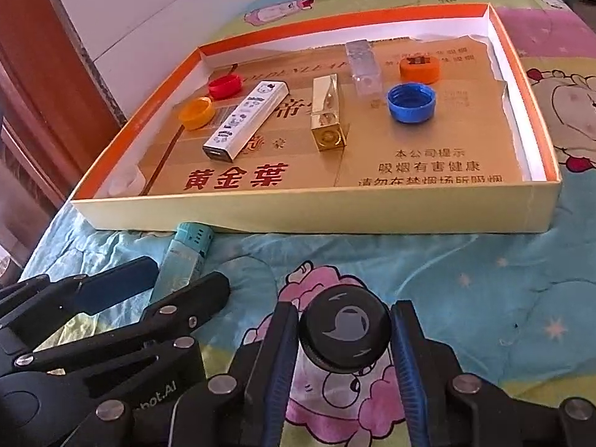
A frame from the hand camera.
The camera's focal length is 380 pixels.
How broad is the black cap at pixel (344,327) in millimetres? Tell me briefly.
It measures about 27 mm.

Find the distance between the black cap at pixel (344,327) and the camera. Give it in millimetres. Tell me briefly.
110 mm, roughly.

